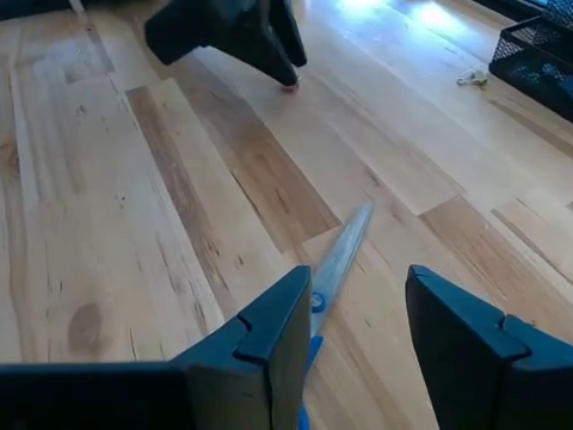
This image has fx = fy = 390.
- Pixel (447, 336) from pixel (496, 277), distance, in m? No need to be exact.
= 0.16
- Is the distance from the camera to pixel (447, 336) greater than the distance to pixel (369, 320)? (Y/N)
= N
- Tell me if pixel (109, 147) is nearer to the camera than 0.2 meters. (Y/N)
= N
- What's the distance to pixel (496, 277) from the camera position, in m? No need to be exact.
= 0.21
- Say the depth of pixel (38, 298). In m, please. No need to be exact.
= 0.23
